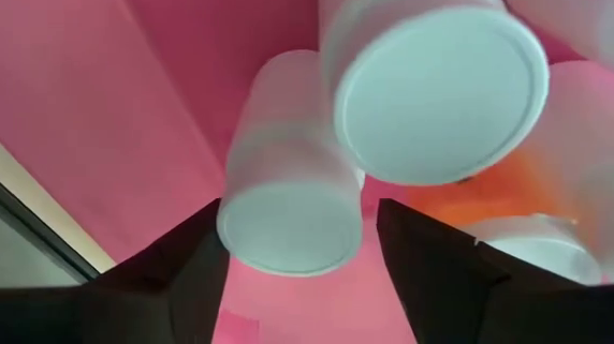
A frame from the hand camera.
The separation between the fingertips and the white cap at [536, 238] measures six centimetres.
